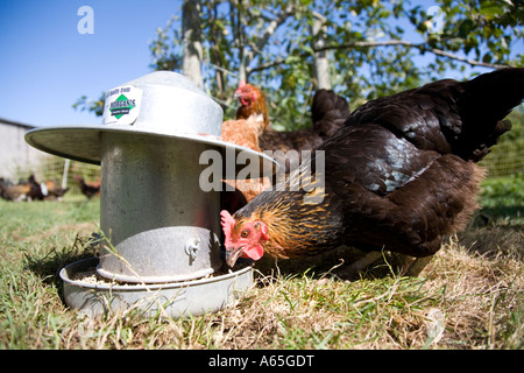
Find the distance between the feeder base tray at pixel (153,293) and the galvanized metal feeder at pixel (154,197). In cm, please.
15.0
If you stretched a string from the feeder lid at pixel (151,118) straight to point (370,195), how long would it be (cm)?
40.1
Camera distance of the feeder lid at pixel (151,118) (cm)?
57.9
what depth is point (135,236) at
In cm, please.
59.4
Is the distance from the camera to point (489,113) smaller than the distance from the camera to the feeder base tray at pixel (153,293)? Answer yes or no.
no
